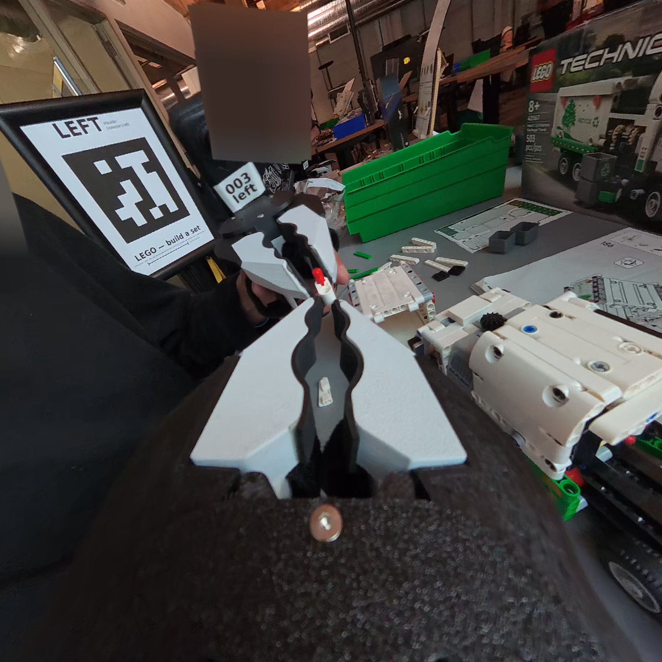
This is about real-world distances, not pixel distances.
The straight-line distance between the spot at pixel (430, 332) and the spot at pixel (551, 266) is 0.22 meters.
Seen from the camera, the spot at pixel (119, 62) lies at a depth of 2.85 meters.
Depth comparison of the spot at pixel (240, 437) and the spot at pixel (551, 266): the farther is the spot at pixel (551, 266).
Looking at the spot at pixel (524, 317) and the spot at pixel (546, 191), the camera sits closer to the spot at pixel (524, 317).
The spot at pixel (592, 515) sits 0.15 meters from the camera.
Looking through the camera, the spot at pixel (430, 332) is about 0.20 meters away.
